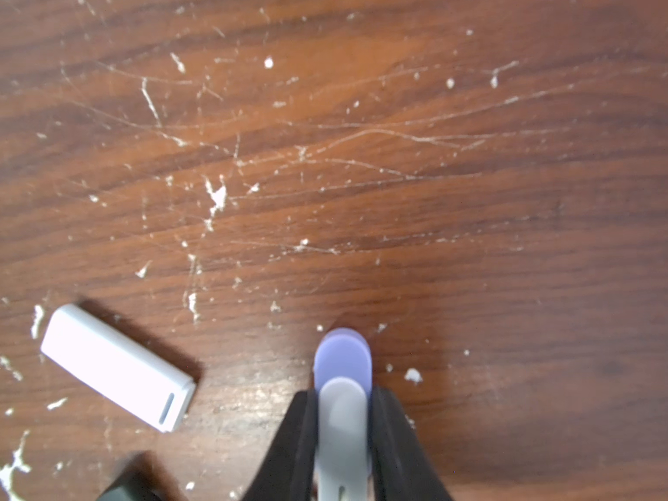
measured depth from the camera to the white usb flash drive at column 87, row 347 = 11 cm.
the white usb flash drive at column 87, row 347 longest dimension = 6 cm.
